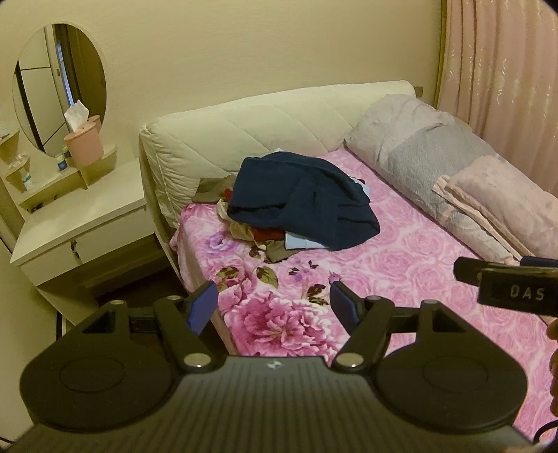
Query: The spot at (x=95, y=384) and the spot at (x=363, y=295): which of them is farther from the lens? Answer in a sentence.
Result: Checking the spot at (x=95, y=384) against the spot at (x=363, y=295), the farther from the camera turns out to be the spot at (x=363, y=295).
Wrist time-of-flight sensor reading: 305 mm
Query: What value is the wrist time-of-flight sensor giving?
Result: 305 mm
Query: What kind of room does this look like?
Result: It looks like a bedroom.
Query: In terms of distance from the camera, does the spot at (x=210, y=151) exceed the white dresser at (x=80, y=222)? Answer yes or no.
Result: yes
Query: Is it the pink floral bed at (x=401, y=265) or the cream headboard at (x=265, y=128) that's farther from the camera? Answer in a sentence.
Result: Between the pink floral bed at (x=401, y=265) and the cream headboard at (x=265, y=128), the greater distance from the camera belongs to the cream headboard.
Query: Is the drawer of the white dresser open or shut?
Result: Shut
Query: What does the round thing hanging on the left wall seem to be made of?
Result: Mirrored glass
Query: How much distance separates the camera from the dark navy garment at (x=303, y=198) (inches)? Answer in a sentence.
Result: Along the camera's viewing axis, the dark navy garment at (x=303, y=198) is 28.2 inches out.
